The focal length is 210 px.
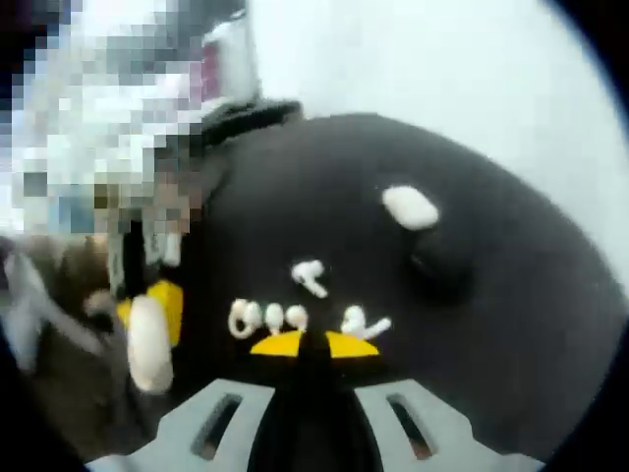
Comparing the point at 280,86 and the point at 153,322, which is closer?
the point at 153,322

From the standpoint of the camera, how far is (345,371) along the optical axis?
7.0 centimetres

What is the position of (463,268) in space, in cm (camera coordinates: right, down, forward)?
(12.5, 2.6, 14.1)

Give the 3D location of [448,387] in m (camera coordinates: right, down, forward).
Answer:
(0.082, 0.092, 0.082)

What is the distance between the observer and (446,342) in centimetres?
10.4

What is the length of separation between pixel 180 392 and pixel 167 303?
0.229 ft

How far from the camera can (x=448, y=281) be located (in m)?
0.130

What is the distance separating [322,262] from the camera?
172mm

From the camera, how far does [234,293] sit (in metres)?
0.159

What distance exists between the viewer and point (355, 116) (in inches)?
22.70

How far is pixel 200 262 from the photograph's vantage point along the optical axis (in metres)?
0.191

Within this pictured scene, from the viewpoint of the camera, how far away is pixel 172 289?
128 millimetres

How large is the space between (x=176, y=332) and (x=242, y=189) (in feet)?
0.729

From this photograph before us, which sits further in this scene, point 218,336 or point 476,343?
point 218,336

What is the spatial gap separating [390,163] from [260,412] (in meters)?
0.327

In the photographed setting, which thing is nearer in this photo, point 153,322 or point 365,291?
point 153,322

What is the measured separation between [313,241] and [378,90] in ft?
2.050

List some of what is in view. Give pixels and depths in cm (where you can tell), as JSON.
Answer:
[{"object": "black table", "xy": [511, 324]}, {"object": "earphones", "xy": [267, 317], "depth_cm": 12.7}]
